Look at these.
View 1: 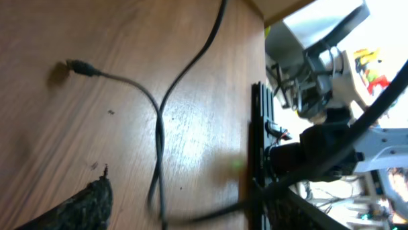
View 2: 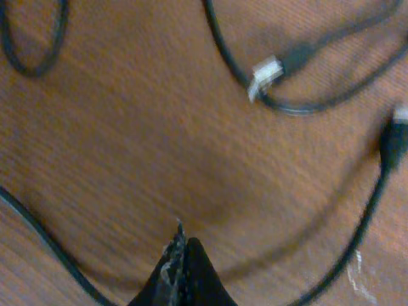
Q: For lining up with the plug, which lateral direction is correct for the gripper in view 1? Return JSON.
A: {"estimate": "left"}
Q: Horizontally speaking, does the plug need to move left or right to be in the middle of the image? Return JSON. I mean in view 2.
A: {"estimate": "left"}
